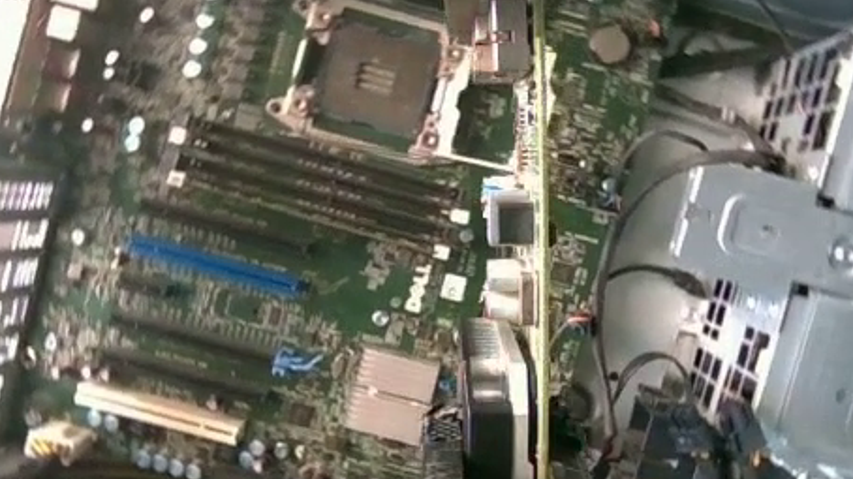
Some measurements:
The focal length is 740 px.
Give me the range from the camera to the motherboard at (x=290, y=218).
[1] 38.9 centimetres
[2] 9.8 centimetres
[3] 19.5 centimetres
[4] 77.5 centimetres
1
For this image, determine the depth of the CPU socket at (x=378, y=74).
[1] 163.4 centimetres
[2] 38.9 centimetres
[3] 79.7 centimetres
2
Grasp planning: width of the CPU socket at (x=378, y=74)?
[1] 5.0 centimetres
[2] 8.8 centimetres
2
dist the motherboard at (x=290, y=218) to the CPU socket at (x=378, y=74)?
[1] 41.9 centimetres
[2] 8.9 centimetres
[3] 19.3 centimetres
2
